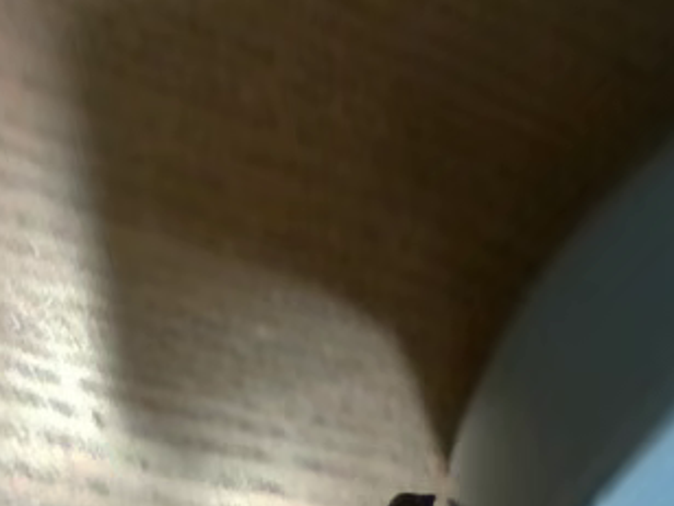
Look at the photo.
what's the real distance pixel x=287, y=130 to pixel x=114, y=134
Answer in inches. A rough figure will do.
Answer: 1 inch.
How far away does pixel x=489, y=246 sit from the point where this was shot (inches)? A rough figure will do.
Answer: 5 inches.
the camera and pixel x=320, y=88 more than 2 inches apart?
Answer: Yes.
